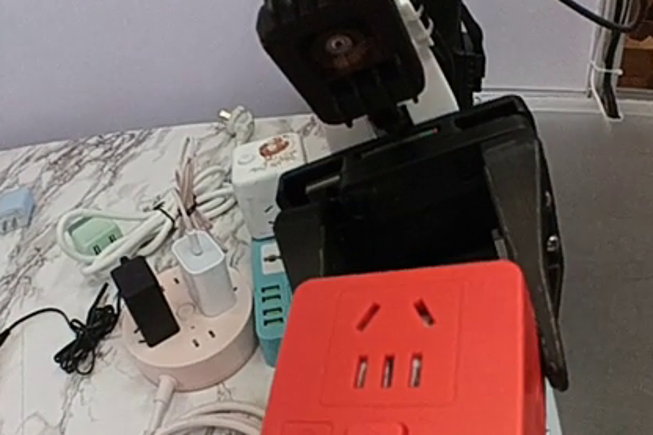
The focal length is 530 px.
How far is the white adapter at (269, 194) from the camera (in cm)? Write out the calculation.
True size ≈ 7.7 cm
Opposite edges: (269, 138), (269, 237)
Apparent size = 237 - 138 = 99 px
Depth = focal length × true size / apparent size = 530 × 7.7 / 99 = 41.2 cm
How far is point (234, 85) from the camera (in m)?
0.633
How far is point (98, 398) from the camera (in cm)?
33.7
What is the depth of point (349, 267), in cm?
18.8
